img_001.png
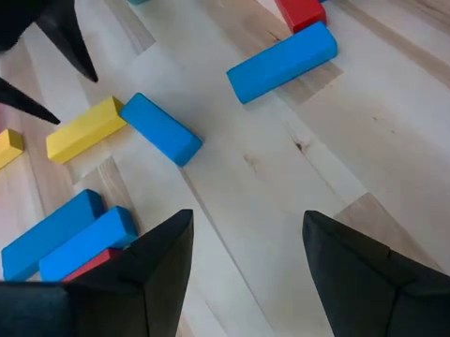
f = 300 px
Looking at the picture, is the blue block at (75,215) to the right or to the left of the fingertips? Left
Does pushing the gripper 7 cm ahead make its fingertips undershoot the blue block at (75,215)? Yep
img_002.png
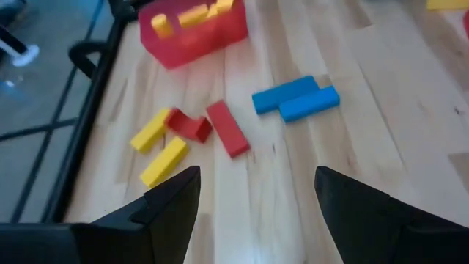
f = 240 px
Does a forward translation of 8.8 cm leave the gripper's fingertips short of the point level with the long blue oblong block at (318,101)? Yep
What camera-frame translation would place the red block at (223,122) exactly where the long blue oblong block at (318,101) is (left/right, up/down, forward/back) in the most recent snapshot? 12.4 cm right; 2.6 cm up; 2.4 cm back
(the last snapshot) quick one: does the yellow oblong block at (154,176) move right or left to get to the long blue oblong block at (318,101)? Right
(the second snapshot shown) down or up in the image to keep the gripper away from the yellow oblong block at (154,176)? Up
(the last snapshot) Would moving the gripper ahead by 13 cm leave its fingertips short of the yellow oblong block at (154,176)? Yep
